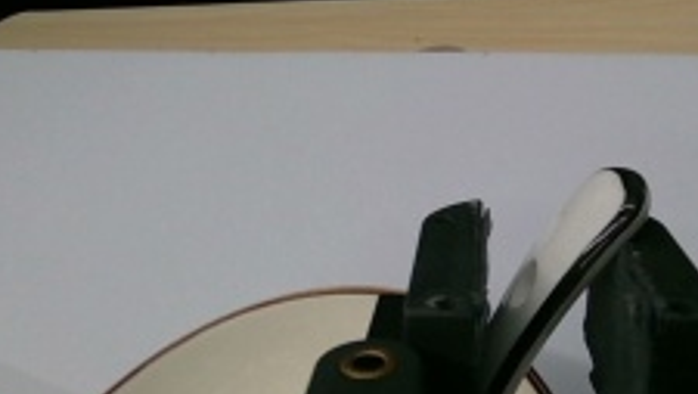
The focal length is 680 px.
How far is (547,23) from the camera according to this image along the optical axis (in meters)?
0.373

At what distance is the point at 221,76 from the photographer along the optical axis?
0.422 meters

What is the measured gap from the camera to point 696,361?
6.8 centimetres

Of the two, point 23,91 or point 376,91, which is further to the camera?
point 23,91

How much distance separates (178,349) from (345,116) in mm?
200

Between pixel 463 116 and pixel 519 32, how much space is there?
10.7 cm

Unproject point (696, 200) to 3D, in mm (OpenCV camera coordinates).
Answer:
(118, 1, 213)

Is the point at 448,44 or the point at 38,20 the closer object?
the point at 448,44

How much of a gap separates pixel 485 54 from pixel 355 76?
0.234 feet

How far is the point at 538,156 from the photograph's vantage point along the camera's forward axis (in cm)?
26.1

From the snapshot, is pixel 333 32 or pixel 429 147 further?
pixel 333 32

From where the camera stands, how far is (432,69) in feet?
1.115

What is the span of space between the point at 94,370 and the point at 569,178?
0.193 meters

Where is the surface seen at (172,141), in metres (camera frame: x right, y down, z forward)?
(-0.093, -0.030, 0.386)

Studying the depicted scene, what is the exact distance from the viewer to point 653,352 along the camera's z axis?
69 mm

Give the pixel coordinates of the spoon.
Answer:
(544, 286)

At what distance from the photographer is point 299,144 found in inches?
13.17

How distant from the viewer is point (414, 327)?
74 millimetres
